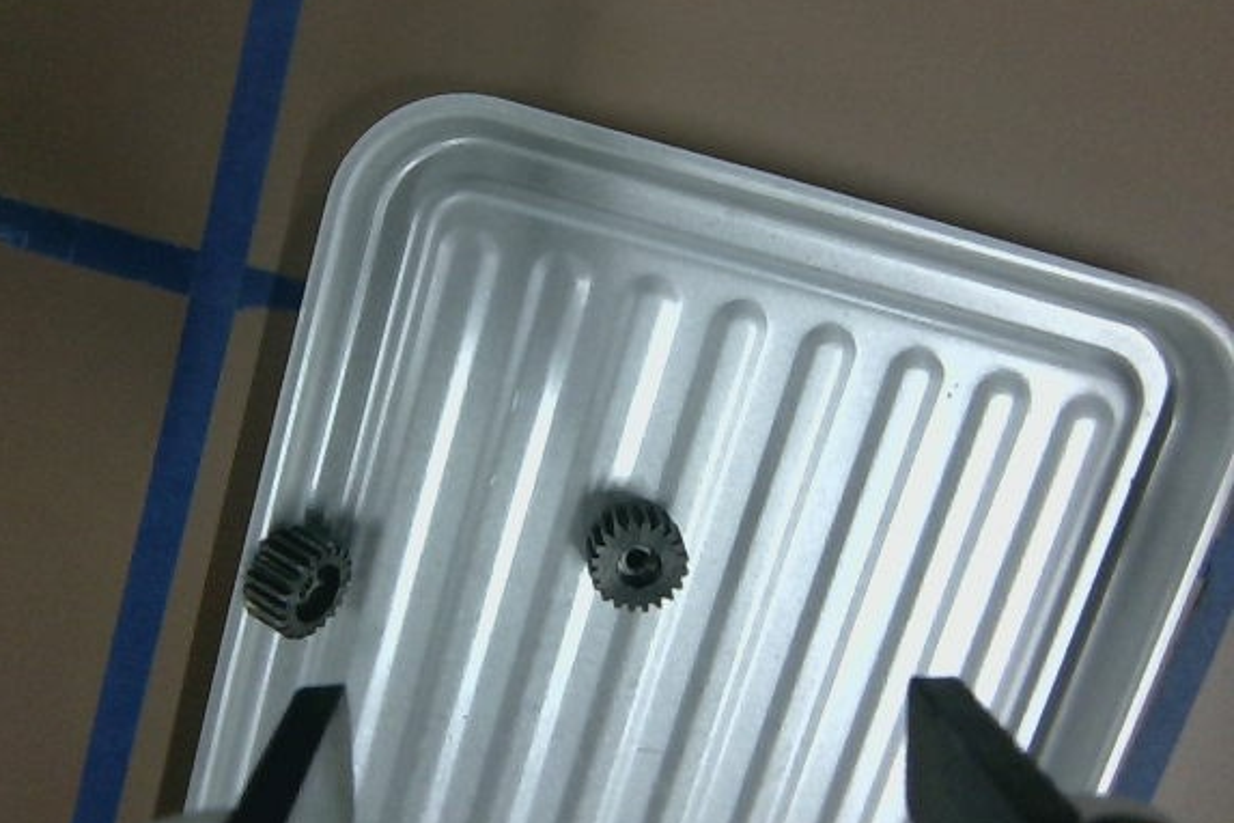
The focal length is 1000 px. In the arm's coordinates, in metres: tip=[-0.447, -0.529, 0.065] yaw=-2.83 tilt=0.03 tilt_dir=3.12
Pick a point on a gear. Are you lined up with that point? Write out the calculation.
Gear: at (638, 556)
Where the gripper would land: (597, 590)
Error right in the picture ≈ 0.010 m
Error up in the picture ≈ 0.005 m
Picture right, in the arm's axes = (cos(yaw), sin(yaw)) = (cos(-2.83), sin(-2.83)) = (-0.952, -0.307)
Picture up, in the arm's axes = (-sin(yaw), cos(yaw)) = (0.307, -0.952)
Move = error right × picture right + error up × picture up = 0.010 × (-0.952, -0.307) + 0.005 × (0.307, -0.952) = (-0.008, -0.008) m
Target = tip + move = (-0.447, -0.529) + (-0.008, -0.008) = (-0.455, -0.537) m
Distance to move = √((-0.008)² + (-0.008)²) = 0.011 m
Lined up (within 0.02 m)? 0.011 < 0.02, so yes
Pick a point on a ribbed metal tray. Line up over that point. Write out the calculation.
Ribbed metal tray: at (935, 449)
Where the gripper would land: (597, 590)
Error right in the picture ≈ 0.077 m
Error up in the picture ≈ 0.026 m
Picture right, in the arm's axes = (cos(yaw), sin(yaw)) = (cos(-2.83), sin(-2.83)) = (-0.952, -0.307)
Picture up, in the arm's axes = (-sin(yaw), cos(yaw)) = (0.307, -0.952)
Move = error right × picture right + error up × picture up = 0.077 × (-0.952, -0.307) + 0.026 × (0.307, -0.952) = (-0.065, -0.048) m
Target = tip + move = (-0.447, -0.529) + (-0.065, -0.048) = (-0.512, -0.577) m
Distance to move = √((-0.065)² + (-0.048)²) = 0.081 m
Lined up before moving (within 0.02 m)? 0.081 ≥ 0.02, so no
